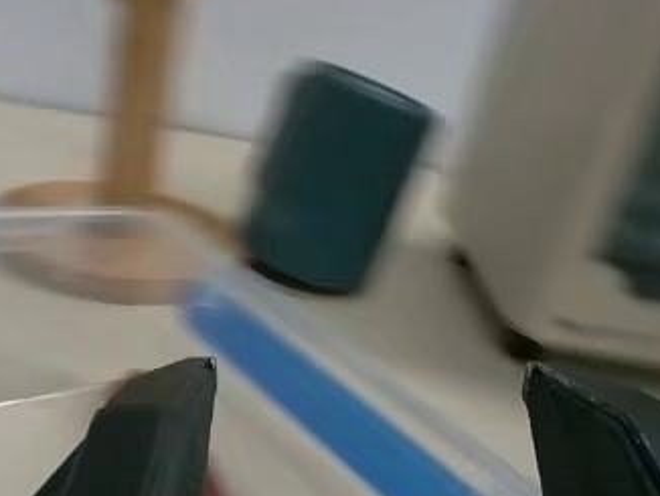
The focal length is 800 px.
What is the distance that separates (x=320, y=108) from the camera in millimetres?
390

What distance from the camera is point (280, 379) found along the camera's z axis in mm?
227

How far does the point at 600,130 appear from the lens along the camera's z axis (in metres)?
0.332

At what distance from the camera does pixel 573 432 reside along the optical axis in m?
0.085

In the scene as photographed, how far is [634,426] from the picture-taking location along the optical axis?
74 mm

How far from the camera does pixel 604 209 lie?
34.3 centimetres

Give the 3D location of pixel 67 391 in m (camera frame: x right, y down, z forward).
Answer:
(-0.091, 0.050, 0.269)

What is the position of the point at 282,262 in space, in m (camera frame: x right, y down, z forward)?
(-0.025, 0.008, 0.407)

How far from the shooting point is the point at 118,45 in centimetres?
37.1

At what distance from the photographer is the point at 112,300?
343mm

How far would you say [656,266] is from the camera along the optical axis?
35.6cm

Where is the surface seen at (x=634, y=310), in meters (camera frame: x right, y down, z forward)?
(0.136, 0.029, 0.360)
